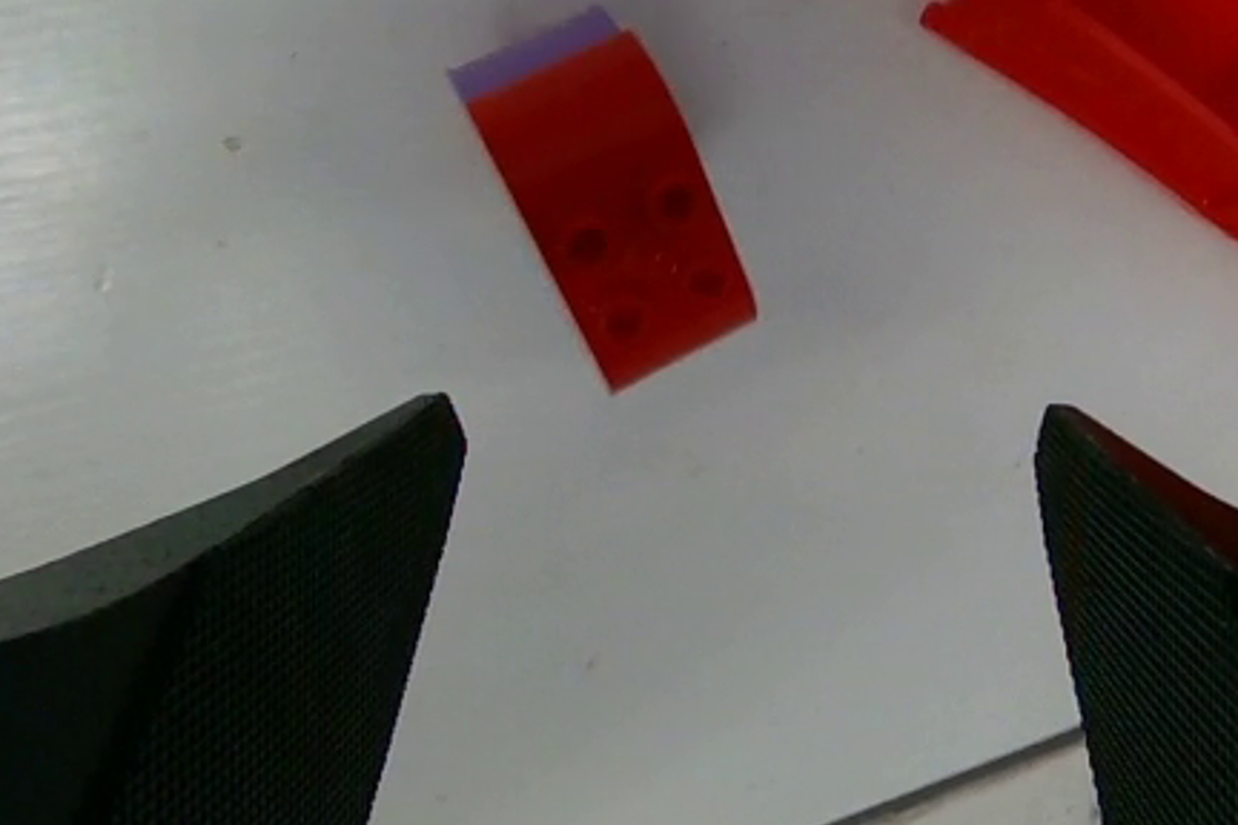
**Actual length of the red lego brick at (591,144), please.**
Around 0.056 m long.

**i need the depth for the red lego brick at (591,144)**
That's 0.188 m.

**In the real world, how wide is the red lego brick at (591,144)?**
Maybe 0.031 m.

